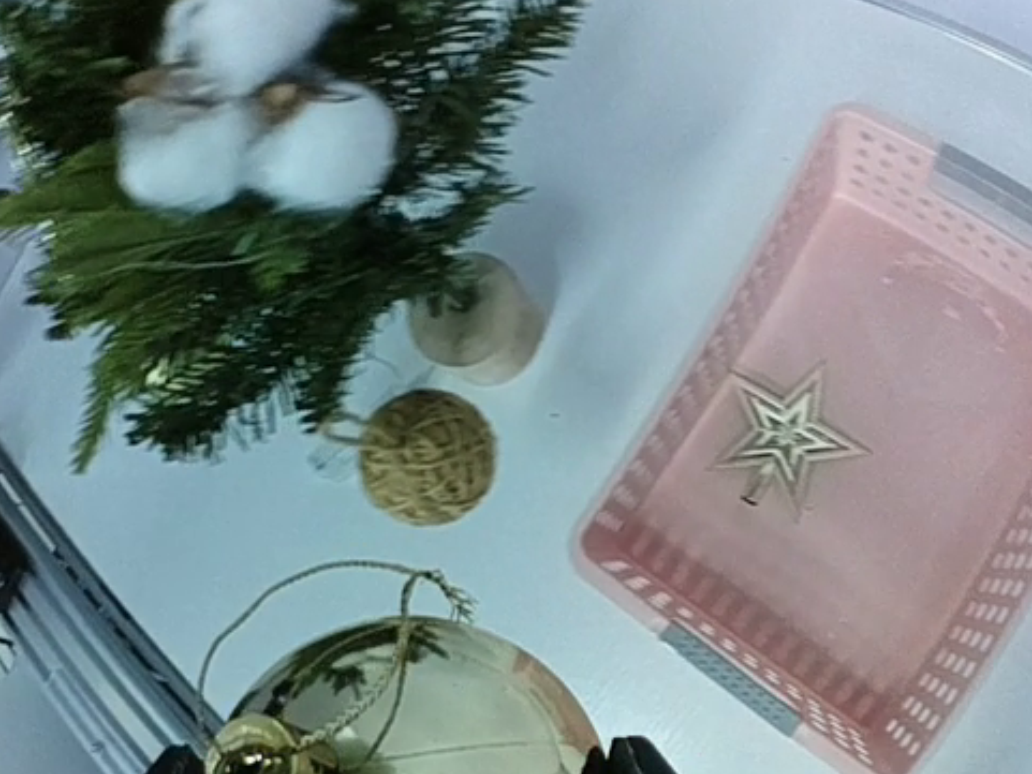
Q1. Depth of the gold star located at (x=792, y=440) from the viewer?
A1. It's roughly 38.4cm from the lens.

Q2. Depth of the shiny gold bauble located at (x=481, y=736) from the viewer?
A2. It's roughly 7.9cm from the lens.

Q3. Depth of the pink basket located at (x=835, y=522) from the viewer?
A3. It's roughly 36.4cm from the lens.

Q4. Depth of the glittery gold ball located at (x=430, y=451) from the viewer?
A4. It's roughly 27.2cm from the lens.

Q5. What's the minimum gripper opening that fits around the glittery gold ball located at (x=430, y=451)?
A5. Somewhere near 5.4cm.

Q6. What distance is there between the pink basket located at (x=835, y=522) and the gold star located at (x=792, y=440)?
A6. My estimate is 5.3cm.

